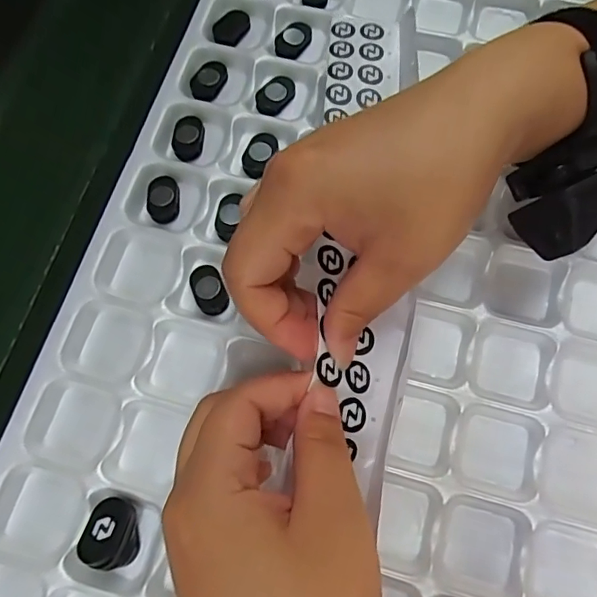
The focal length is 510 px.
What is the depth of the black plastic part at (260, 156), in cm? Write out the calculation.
Edge pixels: (273, 135), (247, 176)
Physical size ~ 2.9 cm
Apparent size = sqrt((273 - 247)**2 + (176 - 135)**2) = 49 px
Depth = focal length * physical size / apparent size = 510 * 2.9 / 49 = 30.2 cm
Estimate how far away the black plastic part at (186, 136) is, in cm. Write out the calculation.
Edge pixels: (187, 116), (187, 162)
Physical size ~ 2.9 cm
Apparent size = 162 - 116 = 46 px
Depth = focal length * physical size / apparent size = 510 * 2.9 / 46 = 32.2 cm
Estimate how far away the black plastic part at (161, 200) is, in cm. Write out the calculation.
Edge pixels: (162, 176), (162, 225)
Physical size ~ 2.9 cm
Apparent size = 225 - 176 = 49 px
Depth = focal length * physical size / apparent size = 510 * 2.9 / 49 = 30.2 cm
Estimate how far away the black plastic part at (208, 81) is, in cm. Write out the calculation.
Edge pixels: (209, 62), (209, 102)
Physical size ~ 2.6 cm
Apparent size = 102 - 62 = 40 px
Depth = focal length * physical size / apparent size = 510 * 2.6 / 40 = 33.1 cm
